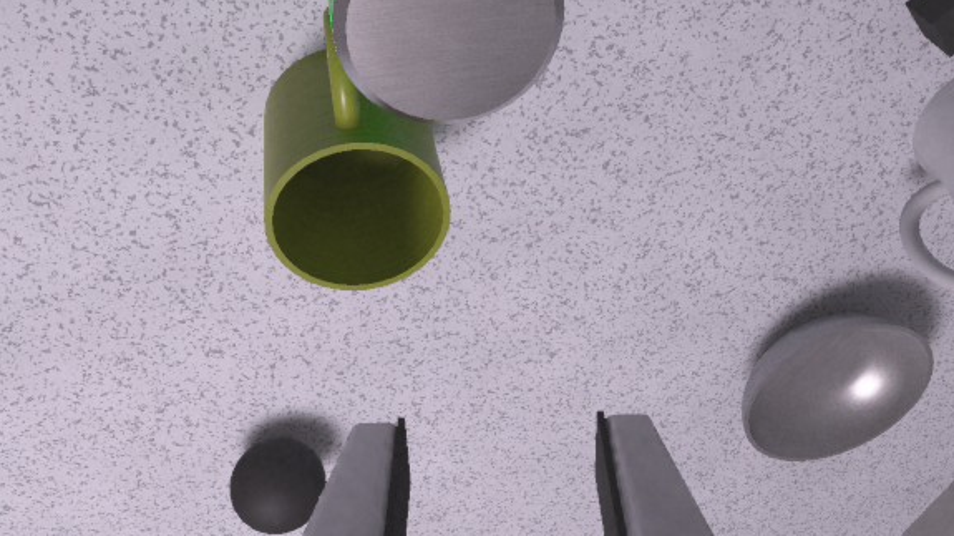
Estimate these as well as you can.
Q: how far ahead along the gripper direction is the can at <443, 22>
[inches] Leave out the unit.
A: 6.8
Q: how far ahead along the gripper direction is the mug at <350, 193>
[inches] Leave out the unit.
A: 11.2
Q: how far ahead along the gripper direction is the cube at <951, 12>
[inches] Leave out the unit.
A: 12.1
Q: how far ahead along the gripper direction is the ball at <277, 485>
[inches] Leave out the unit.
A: 10.8
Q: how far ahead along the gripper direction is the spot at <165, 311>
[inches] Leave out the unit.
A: 11.5
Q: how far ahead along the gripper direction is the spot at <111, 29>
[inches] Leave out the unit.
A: 10.5
